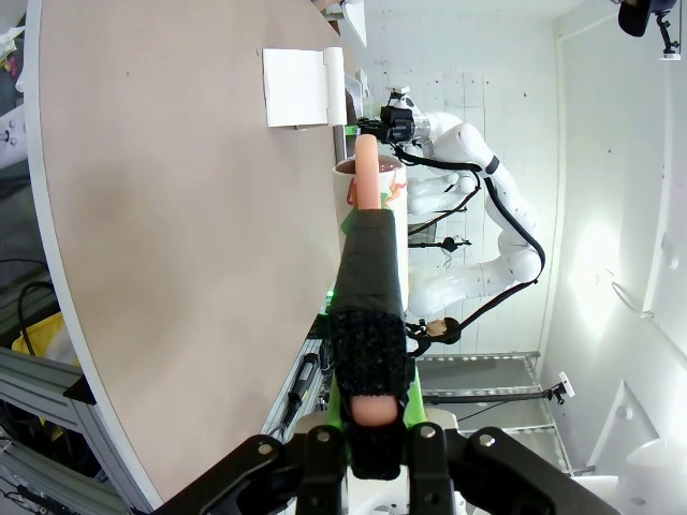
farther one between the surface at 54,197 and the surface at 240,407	The surface at 240,407
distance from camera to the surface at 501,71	3.380 metres
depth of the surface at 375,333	0.093 metres
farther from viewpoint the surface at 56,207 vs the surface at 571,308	The surface at 571,308
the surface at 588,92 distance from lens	2.659 metres
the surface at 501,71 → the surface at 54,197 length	4.122 metres
